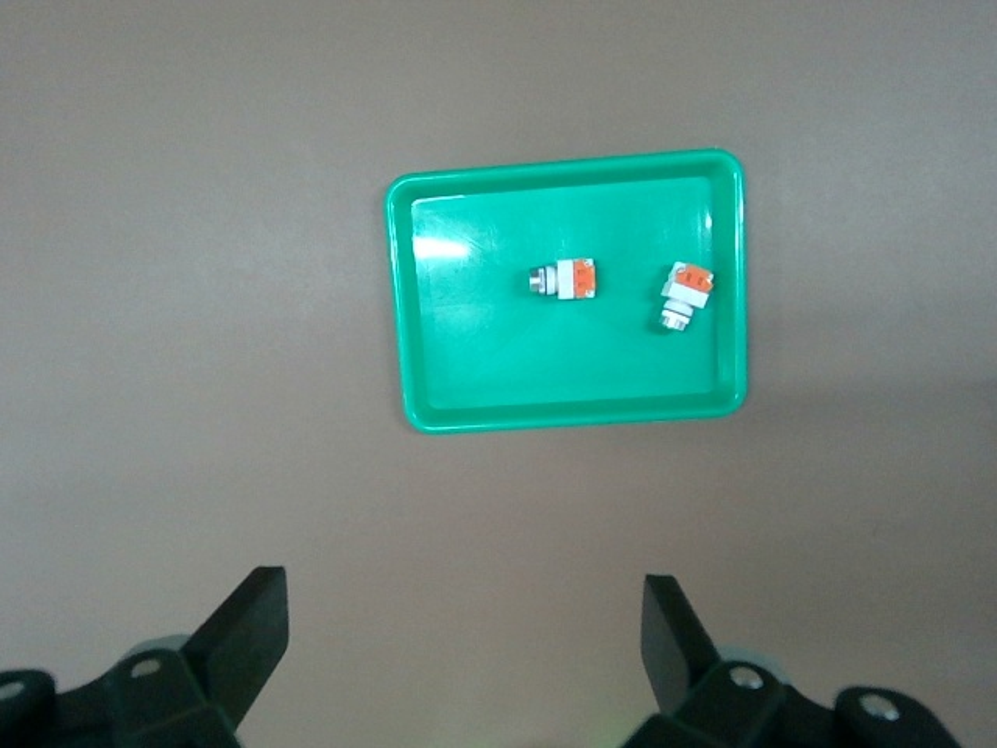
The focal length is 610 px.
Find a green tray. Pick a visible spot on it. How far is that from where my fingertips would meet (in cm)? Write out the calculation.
Where the fingertips would meet: at (465, 609), depth ≈ 16.4 cm
Green tray: at (468, 343), depth ≈ 61.5 cm
Ahead = object depth − fingertip depth = 61.5 − 16.4 = 45.1 cm
Right of the fingertips ≈ -2.6 cm
Down from the fingertips ≈ -10.0 cm
Straight-line distance = √(ahead² + right² + down²) = √(45.1² + (-2.6)² + (-10.0)²) = 46.3 cm
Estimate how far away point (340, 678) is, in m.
0.69
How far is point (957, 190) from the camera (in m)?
0.57
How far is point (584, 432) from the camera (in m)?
0.62
